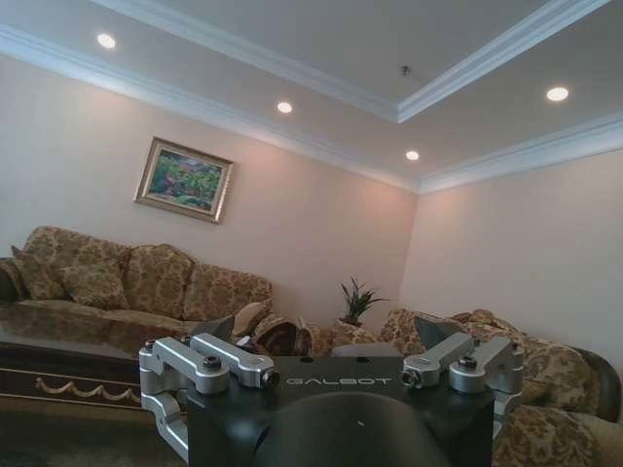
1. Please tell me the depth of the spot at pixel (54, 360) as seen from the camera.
149 cm
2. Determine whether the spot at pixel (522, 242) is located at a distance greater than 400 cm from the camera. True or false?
False
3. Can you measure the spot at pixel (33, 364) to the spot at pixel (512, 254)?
326 cm
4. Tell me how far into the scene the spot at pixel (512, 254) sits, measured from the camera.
315 cm
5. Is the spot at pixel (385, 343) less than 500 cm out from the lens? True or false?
True
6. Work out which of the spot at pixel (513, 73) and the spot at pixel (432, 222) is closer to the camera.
The spot at pixel (513, 73)
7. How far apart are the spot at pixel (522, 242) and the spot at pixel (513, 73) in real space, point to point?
137 cm
